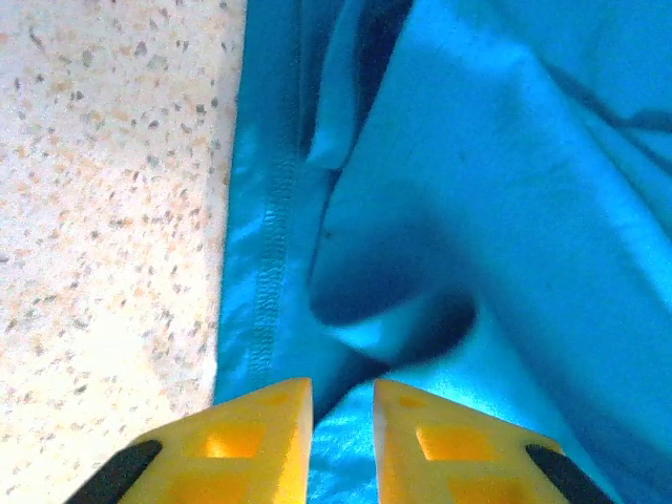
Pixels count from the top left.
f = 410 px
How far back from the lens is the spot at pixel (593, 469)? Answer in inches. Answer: Approx. 7.8 in
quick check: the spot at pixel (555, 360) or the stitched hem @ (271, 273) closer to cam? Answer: The stitched hem @ (271, 273)
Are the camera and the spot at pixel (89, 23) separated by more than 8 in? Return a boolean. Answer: False
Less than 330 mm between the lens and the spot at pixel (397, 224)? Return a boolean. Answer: True
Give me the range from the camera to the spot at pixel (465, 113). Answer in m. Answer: Approx. 0.139 m
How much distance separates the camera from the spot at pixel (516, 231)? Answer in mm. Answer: Approx. 157 mm
